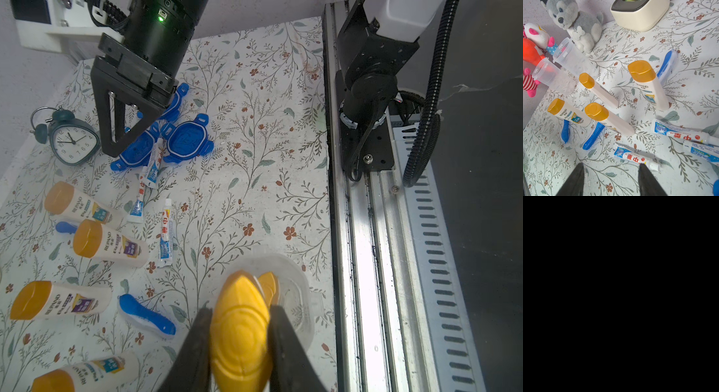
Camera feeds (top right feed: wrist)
measured depth of the toothpaste tube at <633, 157>:
8.7 inches
the toothpaste tube at <633, 157> horizontal offset from tool tip:
1.6 inches to the right
